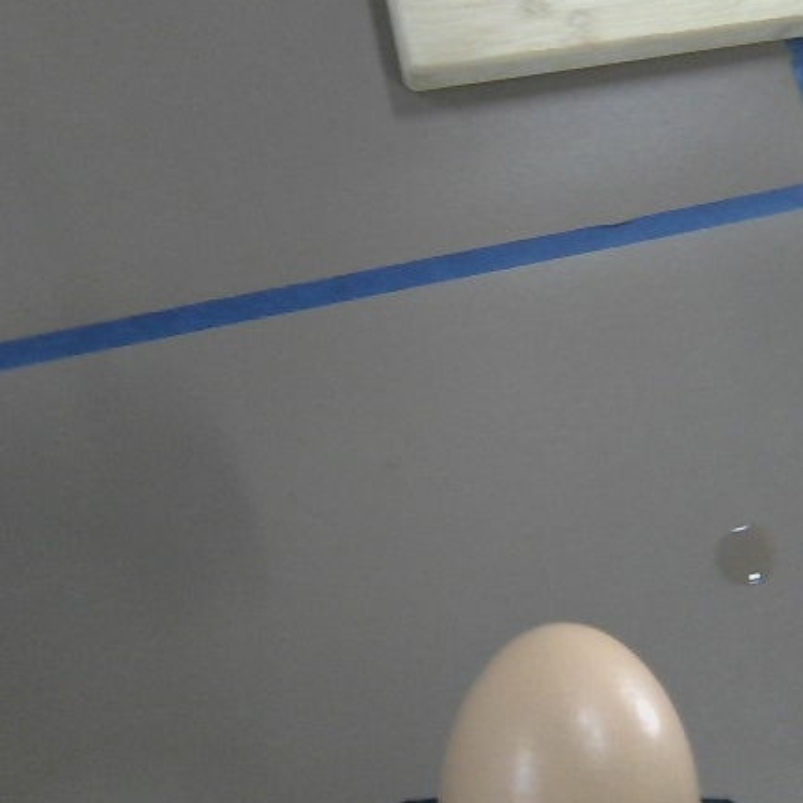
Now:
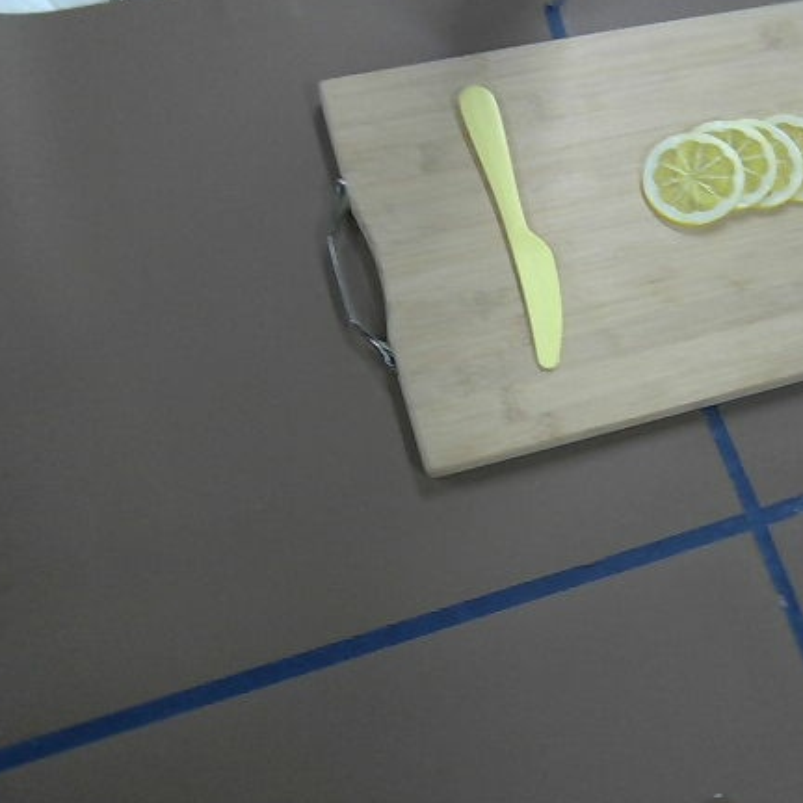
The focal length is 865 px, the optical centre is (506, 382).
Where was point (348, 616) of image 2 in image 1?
[287, 257]
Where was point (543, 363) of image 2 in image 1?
out of view
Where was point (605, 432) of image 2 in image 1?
[652, 51]
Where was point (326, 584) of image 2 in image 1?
[259, 213]
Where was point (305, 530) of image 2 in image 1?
[233, 139]
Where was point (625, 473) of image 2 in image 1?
[674, 111]
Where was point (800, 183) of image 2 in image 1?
out of view
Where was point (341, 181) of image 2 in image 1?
out of view
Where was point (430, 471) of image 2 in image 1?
[410, 75]
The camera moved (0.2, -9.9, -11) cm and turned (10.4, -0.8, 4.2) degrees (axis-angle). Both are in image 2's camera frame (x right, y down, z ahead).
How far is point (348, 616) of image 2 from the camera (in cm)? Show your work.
Same point in image 1: (287, 257)
Lens distortion: small
Without the rotation = (287, 257) rotated by (-10.4, 0.8, -4.2) degrees = (299, 431)
Disparity in y = 431 - 616 = -185 px
Pixels from centre = 431 - 382 = 49 px
Depth = (focal length * move down - pixels from centre * move ahead) / disparity = (865 * (-9.9) - 49 * (-11)) / (-185) = (-8563.5 - (-539)) / (-185) = -8024.5 / (-185) = 43.4 cm
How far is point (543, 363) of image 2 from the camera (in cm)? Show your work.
Same point in image 1: out of view, so can't triangulate
Depth ~ 47.0 cm
